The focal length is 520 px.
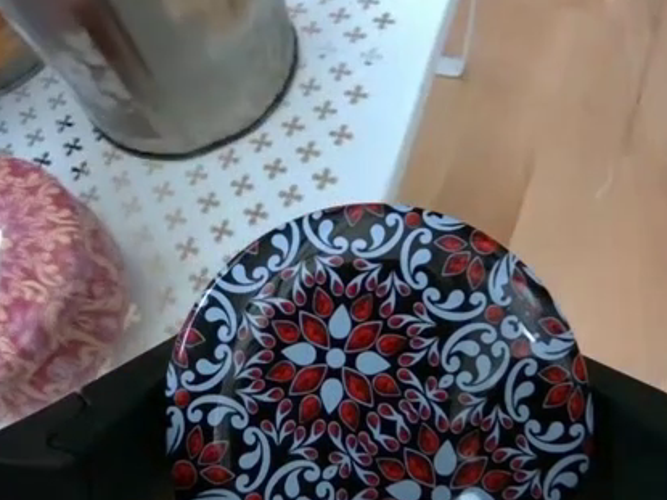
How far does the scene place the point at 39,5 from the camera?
0.11m

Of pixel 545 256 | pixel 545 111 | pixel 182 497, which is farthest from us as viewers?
pixel 545 111

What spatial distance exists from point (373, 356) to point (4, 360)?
0.263ft

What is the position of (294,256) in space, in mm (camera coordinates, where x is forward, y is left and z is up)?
(73, 5, -1)

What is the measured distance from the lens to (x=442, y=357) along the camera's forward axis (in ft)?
0.23

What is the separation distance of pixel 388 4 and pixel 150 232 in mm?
113

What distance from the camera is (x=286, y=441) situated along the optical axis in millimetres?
70

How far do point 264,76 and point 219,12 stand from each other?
0.097 ft

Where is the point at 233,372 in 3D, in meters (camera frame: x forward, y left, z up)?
(0.071, 0.014, -0.017)

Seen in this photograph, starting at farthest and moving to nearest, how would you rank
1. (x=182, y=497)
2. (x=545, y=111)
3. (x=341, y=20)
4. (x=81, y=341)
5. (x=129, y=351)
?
1. (x=545, y=111)
2. (x=341, y=20)
3. (x=129, y=351)
4. (x=81, y=341)
5. (x=182, y=497)

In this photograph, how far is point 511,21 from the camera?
1.252 feet

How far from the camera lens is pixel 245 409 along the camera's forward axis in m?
0.07

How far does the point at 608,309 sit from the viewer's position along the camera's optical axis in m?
0.29

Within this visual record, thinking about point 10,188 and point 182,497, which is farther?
point 10,188

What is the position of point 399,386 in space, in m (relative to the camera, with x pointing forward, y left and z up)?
(0.071, -0.009, -0.019)

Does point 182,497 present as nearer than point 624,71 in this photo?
Yes

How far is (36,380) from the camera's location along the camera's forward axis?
0.11 meters

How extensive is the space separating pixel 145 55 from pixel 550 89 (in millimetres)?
300

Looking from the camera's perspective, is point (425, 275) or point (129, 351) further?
point (129, 351)

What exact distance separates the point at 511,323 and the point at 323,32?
14.1 centimetres

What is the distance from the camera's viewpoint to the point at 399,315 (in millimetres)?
72

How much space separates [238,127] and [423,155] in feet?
0.66

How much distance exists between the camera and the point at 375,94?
0.551 feet
